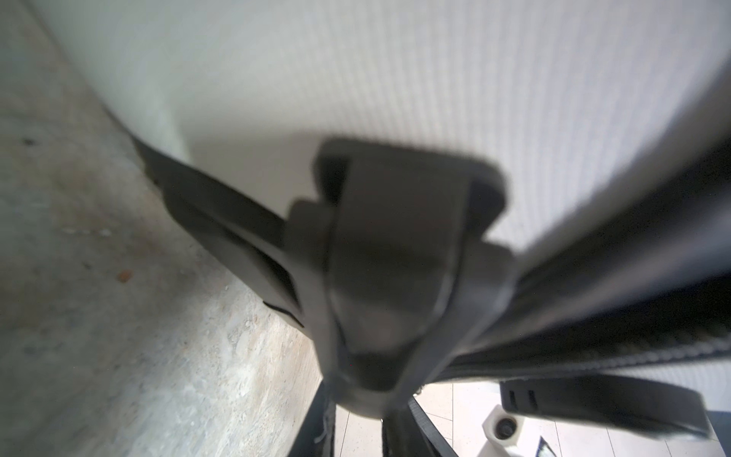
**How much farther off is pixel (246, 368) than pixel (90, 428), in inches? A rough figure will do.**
Roughly 3 in

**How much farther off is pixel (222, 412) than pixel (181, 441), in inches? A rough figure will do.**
Roughly 1 in

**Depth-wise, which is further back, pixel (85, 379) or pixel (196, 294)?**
Pixel (196, 294)

